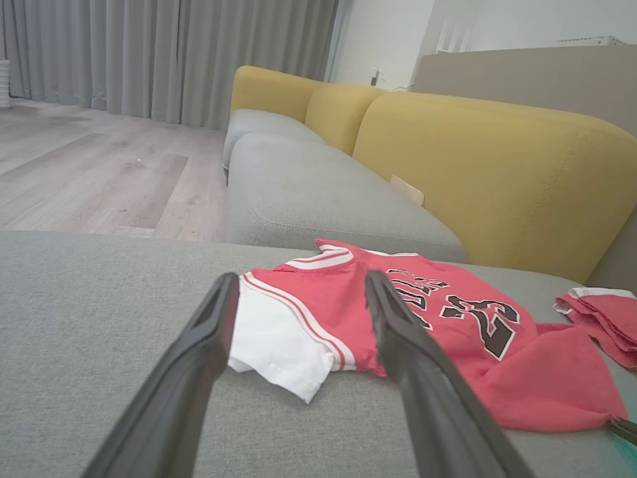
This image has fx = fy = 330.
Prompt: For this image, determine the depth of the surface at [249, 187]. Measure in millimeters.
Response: 836 millimeters

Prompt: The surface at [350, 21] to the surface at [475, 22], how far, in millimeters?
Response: 1541 millimeters

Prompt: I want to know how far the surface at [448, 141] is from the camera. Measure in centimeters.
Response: 102.1 centimeters

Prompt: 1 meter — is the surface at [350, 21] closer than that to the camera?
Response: no

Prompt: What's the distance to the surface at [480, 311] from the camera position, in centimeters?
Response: 35.0 centimeters

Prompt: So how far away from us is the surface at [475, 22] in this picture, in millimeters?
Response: 1776 millimeters

